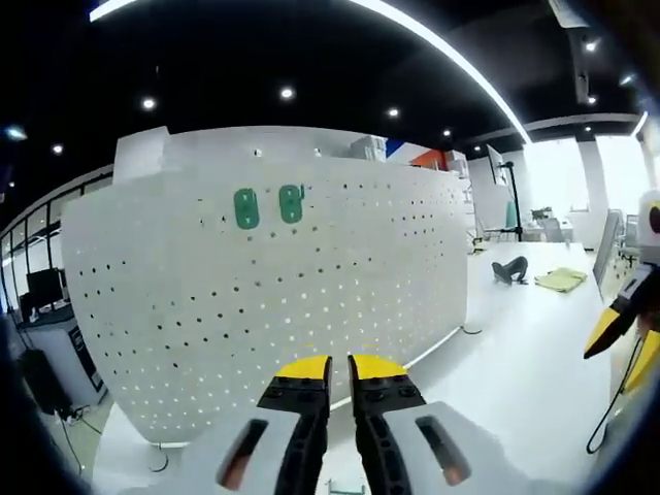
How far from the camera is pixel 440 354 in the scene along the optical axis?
0.38m

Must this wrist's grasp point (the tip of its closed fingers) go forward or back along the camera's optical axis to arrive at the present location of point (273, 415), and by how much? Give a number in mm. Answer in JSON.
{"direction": "back", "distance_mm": 71}

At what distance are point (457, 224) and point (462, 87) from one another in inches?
136.57

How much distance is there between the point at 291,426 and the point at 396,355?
1.137ft

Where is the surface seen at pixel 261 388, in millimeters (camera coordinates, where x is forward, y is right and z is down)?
(233, -96, 176)

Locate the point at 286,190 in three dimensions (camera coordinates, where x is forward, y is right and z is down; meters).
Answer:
(0.240, -0.056, -0.072)

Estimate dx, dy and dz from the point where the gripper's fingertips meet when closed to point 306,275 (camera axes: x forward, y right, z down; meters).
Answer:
(0.134, -0.031, -0.023)

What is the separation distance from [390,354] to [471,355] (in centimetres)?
18.4

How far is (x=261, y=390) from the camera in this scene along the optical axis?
23.2 cm

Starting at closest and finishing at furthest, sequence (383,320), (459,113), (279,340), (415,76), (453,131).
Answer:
(279,340) → (383,320) → (415,76) → (459,113) → (453,131)

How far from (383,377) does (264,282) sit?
188 millimetres

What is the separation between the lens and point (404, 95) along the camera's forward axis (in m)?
2.51

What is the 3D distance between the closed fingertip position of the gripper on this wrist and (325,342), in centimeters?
16.7

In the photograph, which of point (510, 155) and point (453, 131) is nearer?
point (453, 131)

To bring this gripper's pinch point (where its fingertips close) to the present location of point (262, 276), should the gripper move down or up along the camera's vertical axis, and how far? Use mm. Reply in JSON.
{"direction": "up", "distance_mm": 24}

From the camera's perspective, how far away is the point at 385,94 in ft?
8.14

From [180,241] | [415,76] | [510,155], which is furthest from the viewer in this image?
[510,155]

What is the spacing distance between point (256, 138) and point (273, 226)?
280.5cm

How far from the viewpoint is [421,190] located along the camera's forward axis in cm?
35.5

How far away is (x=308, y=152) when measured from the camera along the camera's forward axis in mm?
2798

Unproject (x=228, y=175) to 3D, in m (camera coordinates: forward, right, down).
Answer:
(0.207, -0.116, -0.084)

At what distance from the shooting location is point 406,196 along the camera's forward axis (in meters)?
0.34

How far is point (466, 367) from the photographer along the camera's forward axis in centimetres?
31.2

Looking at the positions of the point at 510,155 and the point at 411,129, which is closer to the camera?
the point at 411,129

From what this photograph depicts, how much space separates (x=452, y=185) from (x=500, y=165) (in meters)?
1.86

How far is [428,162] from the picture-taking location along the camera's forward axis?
156.53 inches

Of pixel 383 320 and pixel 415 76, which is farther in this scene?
pixel 415 76
